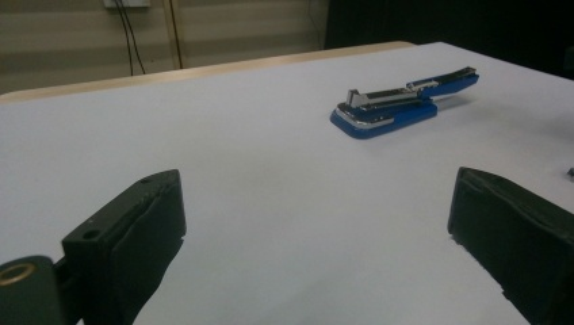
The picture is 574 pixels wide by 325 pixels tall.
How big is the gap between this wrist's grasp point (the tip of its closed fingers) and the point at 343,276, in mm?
94

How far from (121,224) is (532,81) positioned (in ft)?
2.02

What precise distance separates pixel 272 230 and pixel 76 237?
153 mm

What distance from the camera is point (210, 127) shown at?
30.9 centimetres

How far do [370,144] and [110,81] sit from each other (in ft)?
1.30

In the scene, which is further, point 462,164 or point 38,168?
point 462,164

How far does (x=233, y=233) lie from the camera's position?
202 millimetres

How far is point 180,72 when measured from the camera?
486 mm

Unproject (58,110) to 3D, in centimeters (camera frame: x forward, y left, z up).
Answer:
(32.1, 25.2, 5.8)

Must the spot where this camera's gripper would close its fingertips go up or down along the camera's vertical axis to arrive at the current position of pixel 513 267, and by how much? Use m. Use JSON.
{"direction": "down", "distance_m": 0.018}

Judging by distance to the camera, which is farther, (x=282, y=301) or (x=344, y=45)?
(x=344, y=45)

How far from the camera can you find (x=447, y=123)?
344 millimetres

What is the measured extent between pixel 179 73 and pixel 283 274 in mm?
410

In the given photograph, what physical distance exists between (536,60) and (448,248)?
854 mm

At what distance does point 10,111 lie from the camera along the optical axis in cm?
31.2

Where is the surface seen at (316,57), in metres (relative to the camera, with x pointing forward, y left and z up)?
(0.584, -0.057, 0.209)

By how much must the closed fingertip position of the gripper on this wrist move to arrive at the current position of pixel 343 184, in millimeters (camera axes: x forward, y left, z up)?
(135, -38, -11)

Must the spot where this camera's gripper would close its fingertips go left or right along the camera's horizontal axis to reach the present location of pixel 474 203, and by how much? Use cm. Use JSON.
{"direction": "right", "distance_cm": 4.3}

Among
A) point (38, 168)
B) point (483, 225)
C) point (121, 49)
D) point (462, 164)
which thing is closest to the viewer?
point (483, 225)

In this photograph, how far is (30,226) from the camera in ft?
0.65

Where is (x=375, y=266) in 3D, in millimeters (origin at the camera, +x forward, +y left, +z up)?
(187, -56, -66)

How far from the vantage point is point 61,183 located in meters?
0.23

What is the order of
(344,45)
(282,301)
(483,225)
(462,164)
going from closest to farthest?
(483,225) < (282,301) < (462,164) < (344,45)

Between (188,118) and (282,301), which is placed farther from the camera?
(188,118)

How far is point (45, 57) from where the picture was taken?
1.12 m

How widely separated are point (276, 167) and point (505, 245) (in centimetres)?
20.1

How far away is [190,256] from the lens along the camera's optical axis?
0.18m
